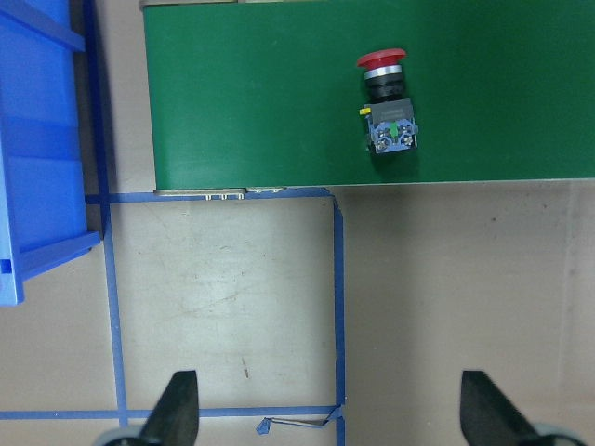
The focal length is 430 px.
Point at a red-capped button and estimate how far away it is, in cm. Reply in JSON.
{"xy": [385, 58], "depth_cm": 34.6}
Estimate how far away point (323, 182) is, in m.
0.371
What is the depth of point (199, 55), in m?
0.358
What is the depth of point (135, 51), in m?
0.424
